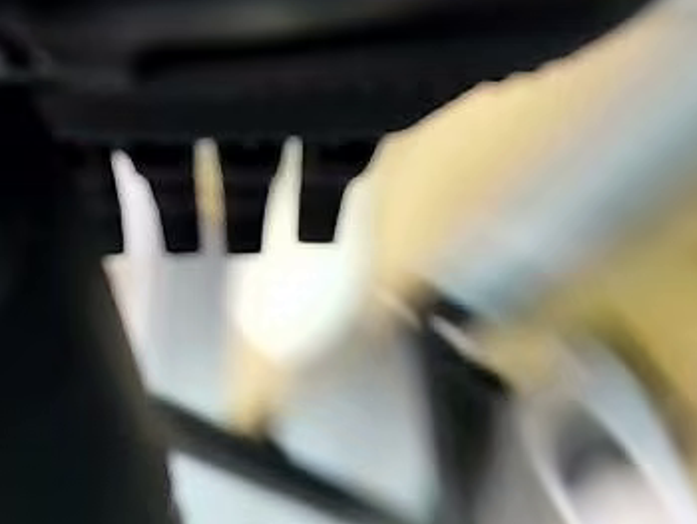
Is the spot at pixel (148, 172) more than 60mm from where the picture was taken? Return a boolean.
True
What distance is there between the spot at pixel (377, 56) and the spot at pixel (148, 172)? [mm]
61mm.
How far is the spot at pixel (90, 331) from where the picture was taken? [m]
0.061m.
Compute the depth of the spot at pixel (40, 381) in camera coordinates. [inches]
2.2in.
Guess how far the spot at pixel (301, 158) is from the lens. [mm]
102mm.
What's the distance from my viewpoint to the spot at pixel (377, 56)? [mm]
55mm.
